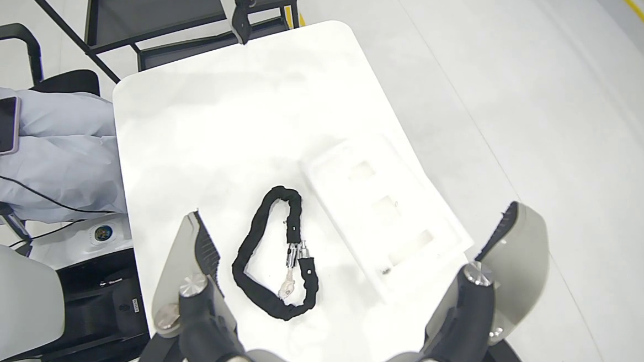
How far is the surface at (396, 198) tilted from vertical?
87°.

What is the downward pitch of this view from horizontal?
70°.

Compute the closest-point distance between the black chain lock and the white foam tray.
1in.

